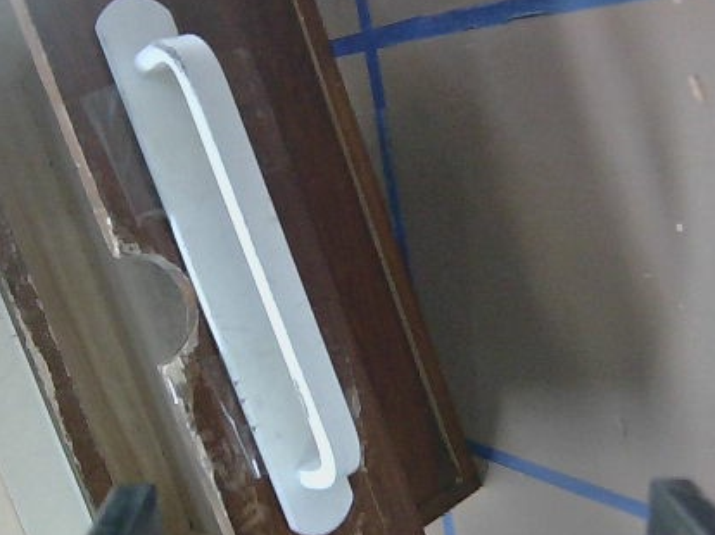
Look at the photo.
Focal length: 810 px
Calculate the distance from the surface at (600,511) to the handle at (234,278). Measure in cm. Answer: 23.7 centimetres
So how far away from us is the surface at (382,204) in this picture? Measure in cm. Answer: 45.3 centimetres
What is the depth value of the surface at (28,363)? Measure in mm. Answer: 353 millimetres
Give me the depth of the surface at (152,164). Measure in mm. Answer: 281 millimetres
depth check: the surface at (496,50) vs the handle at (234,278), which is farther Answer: the surface at (496,50)
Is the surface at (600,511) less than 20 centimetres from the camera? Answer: no
